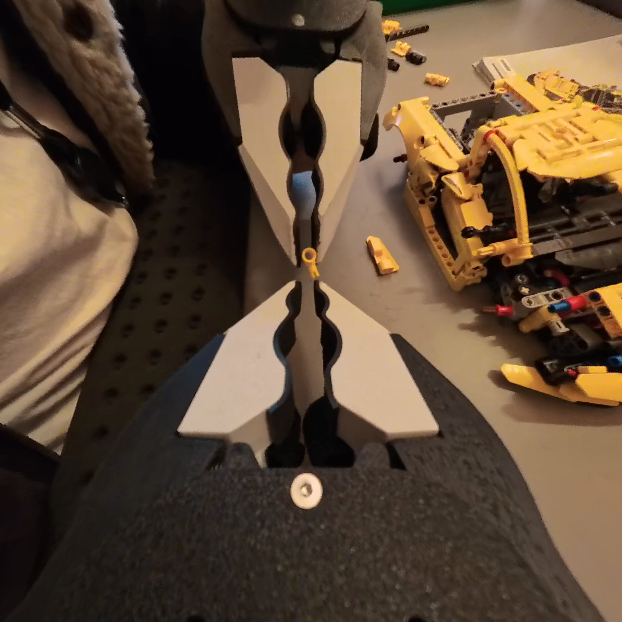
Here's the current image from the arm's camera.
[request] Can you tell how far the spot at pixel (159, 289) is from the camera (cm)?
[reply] I'd say 18.8 cm.
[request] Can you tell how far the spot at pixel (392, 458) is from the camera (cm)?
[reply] I'd say 6.1 cm.
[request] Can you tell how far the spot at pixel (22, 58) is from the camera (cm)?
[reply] I'd say 14.1 cm.
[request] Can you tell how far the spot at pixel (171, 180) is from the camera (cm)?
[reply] I'd say 24.2 cm.
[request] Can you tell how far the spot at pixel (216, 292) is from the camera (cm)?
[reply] I'd say 18.4 cm.
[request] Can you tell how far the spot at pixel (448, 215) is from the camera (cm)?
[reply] I'd say 18.6 cm.
